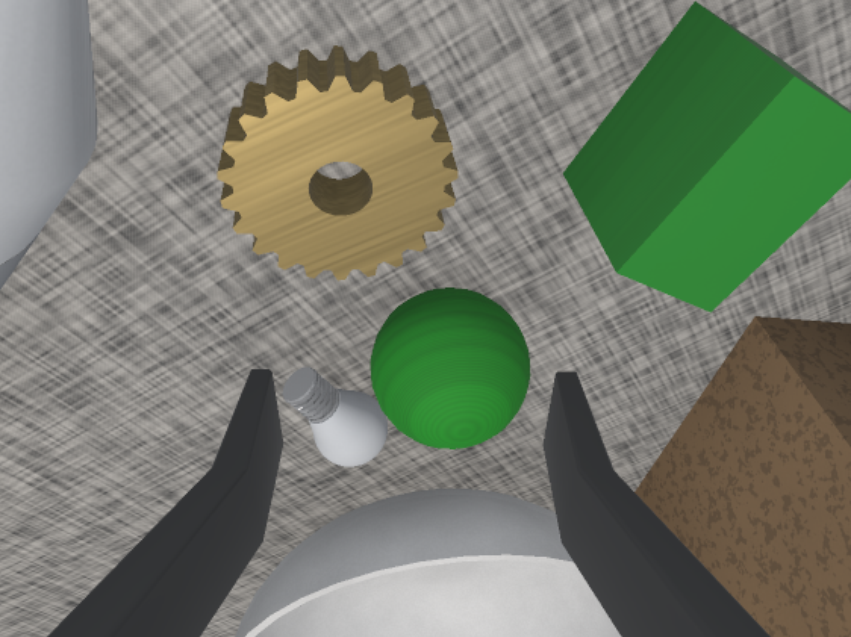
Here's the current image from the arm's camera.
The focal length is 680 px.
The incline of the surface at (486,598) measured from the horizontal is 34 deg.
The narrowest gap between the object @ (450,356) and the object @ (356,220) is 1.3 centimetres.
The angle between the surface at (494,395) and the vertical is 56 deg.
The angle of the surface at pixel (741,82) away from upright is 0 deg.
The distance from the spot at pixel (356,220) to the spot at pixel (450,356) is 3.9 centimetres.
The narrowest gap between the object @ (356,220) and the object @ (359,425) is 3.9 centimetres.
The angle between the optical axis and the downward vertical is 44 deg.
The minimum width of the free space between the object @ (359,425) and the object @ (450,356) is 1.3 centimetres.
